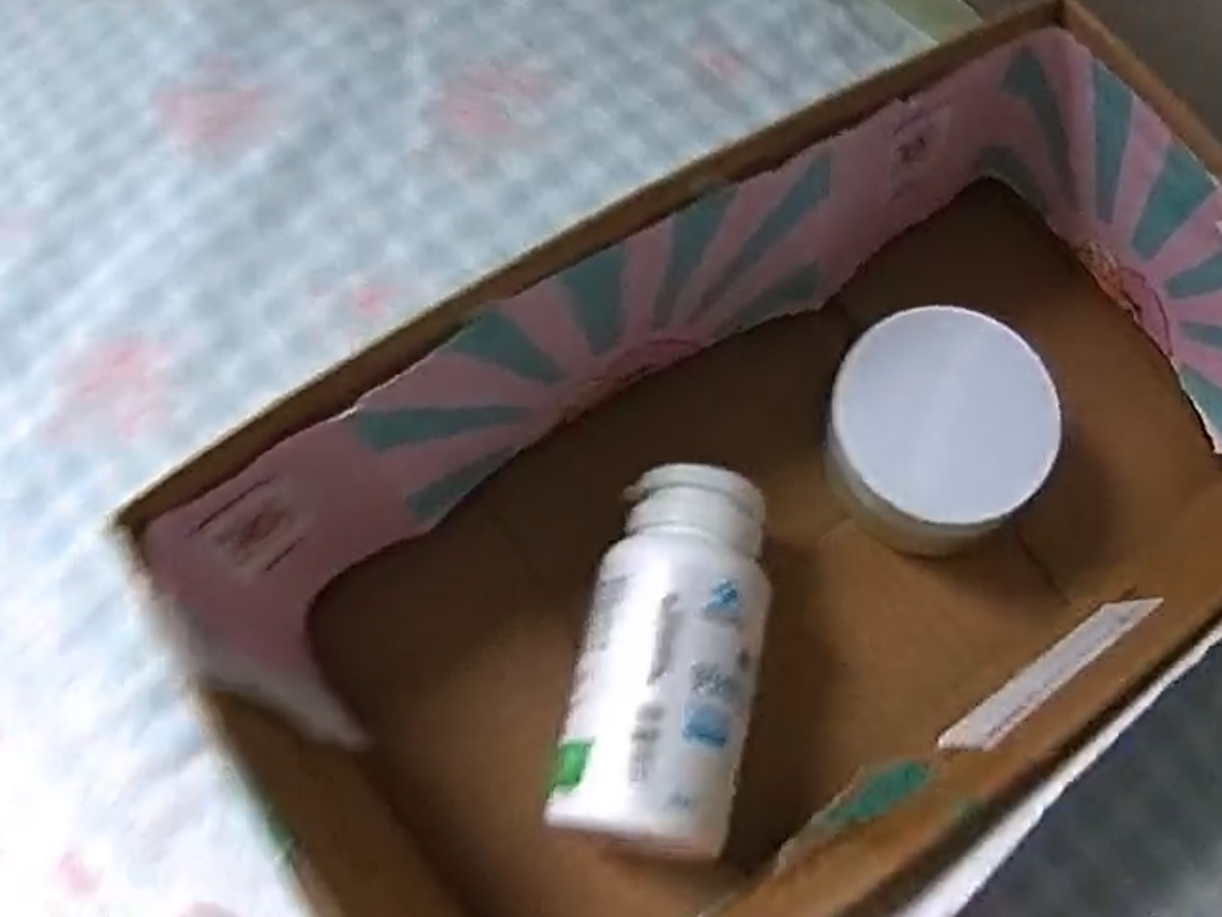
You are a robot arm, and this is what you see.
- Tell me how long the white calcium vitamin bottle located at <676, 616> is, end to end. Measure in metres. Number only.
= 0.112
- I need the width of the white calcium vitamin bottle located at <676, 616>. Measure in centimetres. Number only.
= 4.8
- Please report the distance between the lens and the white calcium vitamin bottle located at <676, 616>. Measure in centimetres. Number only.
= 31.6
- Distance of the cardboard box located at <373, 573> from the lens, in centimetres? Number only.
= 35.8
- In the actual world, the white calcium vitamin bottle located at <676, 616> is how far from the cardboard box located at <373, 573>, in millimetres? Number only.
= 104
